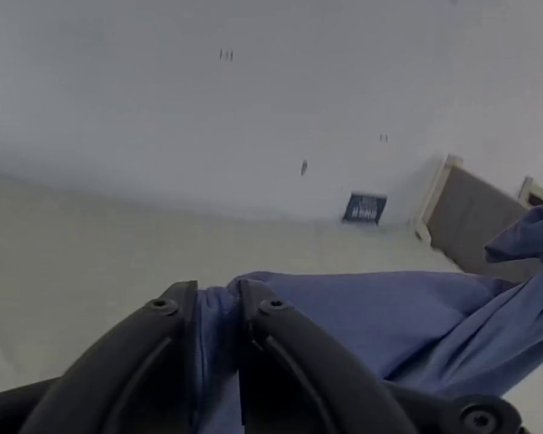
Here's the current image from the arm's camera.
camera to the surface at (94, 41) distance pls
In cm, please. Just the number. 71.5
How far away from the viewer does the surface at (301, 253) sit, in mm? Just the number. 957
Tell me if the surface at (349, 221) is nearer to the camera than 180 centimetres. Yes.
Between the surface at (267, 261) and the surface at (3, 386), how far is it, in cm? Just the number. 64.7
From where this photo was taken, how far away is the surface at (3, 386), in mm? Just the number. 334
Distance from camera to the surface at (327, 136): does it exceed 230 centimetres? No.
